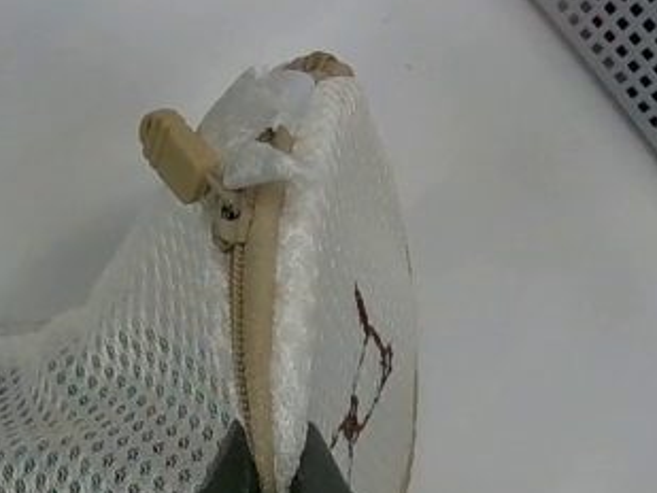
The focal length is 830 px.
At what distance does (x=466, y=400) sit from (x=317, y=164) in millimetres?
266

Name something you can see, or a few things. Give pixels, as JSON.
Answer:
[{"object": "small white mesh laundry bag", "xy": [37, 447]}]

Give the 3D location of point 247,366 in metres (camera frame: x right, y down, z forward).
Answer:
(-0.012, 0.018, 0.123)

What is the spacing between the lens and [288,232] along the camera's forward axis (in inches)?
5.09

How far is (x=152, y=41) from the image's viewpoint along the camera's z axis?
1.302 feet

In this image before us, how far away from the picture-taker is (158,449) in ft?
0.496

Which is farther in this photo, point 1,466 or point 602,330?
point 602,330

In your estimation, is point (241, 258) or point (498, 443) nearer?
point (241, 258)

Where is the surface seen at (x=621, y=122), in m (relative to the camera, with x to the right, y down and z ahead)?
(0.169, -0.071, 0.497)

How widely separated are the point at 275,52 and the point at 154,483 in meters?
0.308

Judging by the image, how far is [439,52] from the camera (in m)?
0.464

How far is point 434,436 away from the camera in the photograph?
0.370 meters

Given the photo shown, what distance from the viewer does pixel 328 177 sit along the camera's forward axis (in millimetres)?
141

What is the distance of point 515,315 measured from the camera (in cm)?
41.3

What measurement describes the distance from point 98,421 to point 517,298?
0.966 feet

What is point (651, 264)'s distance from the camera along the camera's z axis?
0.461 metres

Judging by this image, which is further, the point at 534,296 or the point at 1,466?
the point at 534,296

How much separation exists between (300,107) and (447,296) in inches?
10.34
